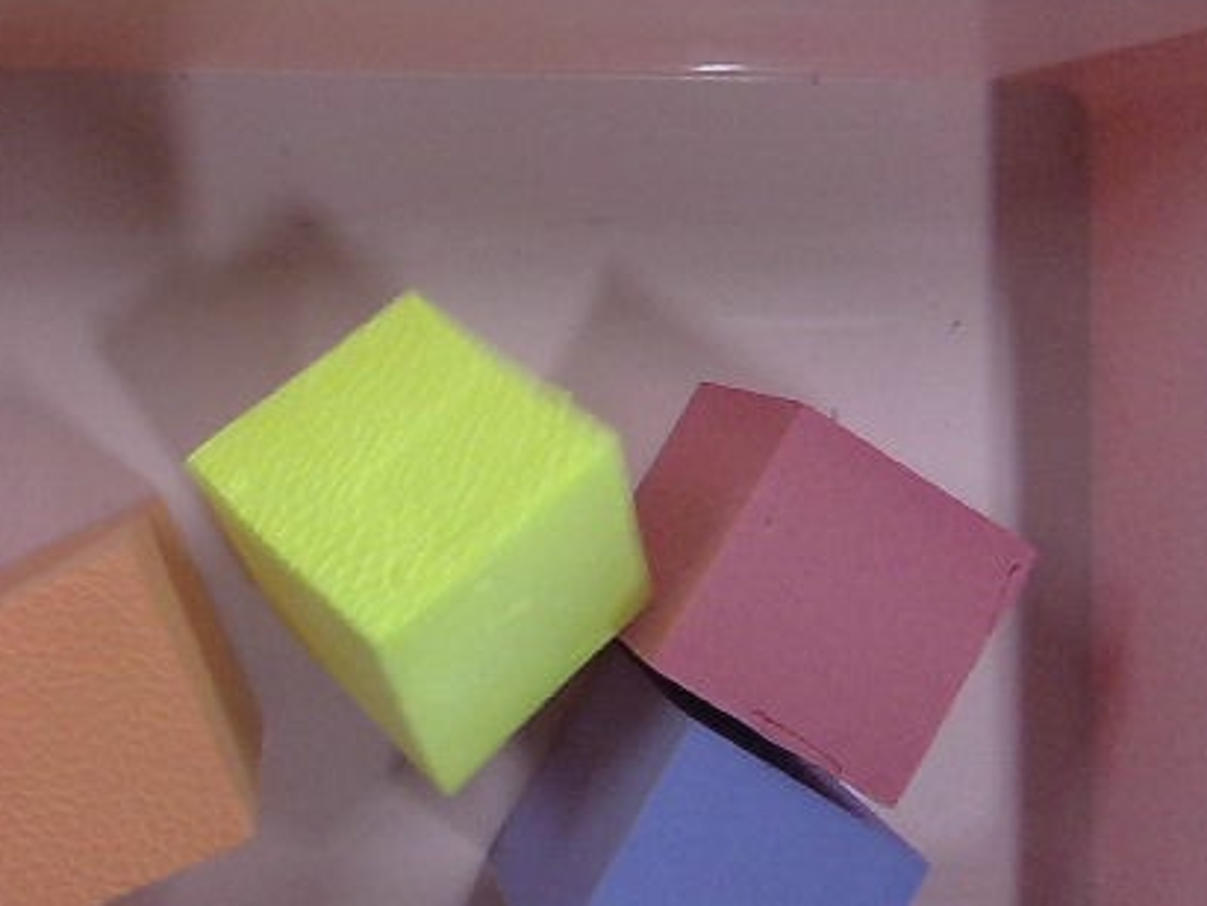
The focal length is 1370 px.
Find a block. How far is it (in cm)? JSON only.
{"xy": [419, 498], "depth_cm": 25.1}
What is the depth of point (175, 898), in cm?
32.3
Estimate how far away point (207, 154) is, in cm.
32.7
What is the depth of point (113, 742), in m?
0.26
